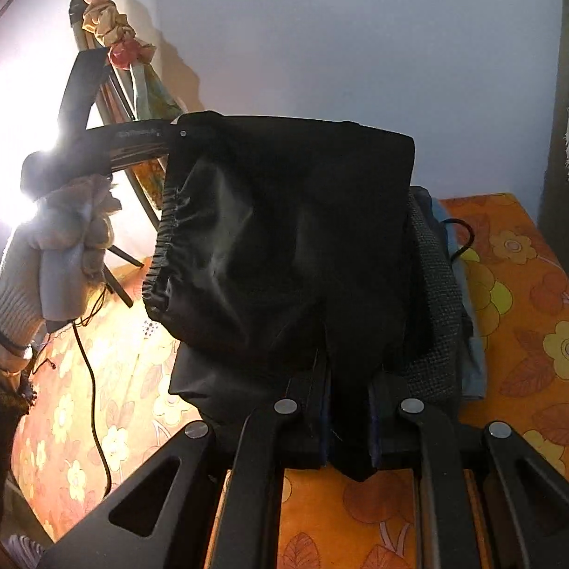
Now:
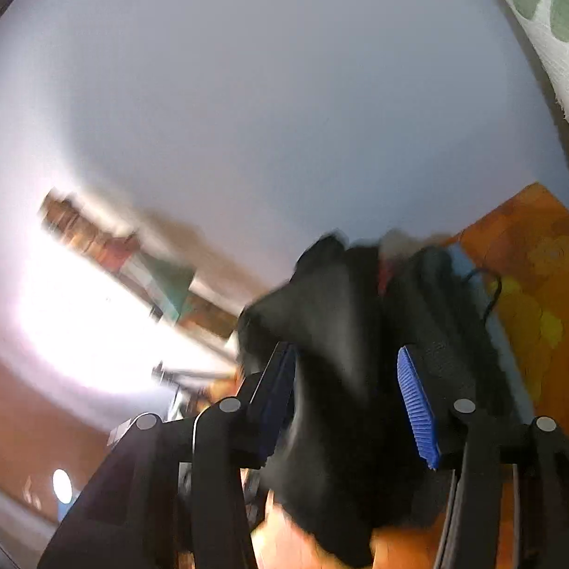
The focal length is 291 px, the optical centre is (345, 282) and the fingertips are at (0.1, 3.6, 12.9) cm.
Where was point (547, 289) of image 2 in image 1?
[503, 268]
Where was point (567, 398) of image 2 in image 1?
[511, 358]
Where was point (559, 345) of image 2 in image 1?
[507, 313]
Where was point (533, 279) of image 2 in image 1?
[491, 257]
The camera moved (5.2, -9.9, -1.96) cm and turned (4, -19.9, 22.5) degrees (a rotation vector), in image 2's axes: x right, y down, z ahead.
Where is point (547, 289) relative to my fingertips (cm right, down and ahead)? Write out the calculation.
In image 1: (503, 268)
Lens distortion: too large to triangulate
Depth ≈ 26.3 cm
Right of the camera ≈ 22.3 cm
Down from the camera ≈ 0.8 cm
Offset = (right, down, depth) − fingertips = (22.3, 0.8, 26.3) − (0.1, 3.6, 12.9) = (22.2, -2.8, 13.4) cm
Is that point where the fingertips would close? no
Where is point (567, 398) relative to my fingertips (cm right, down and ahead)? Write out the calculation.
In image 1: (511, 358)
Lens distortion: too large to triangulate
Depth ≈ 18.7 cm
Right of the camera ≈ 19.8 cm
Down from the camera ≈ 10.3 cm
Offset = (right, down, depth) − fingertips = (19.8, 10.3, 18.7) − (0.1, 3.6, 12.9) = (19.7, 6.7, 5.8) cm
Is that point where the fingertips would close? no
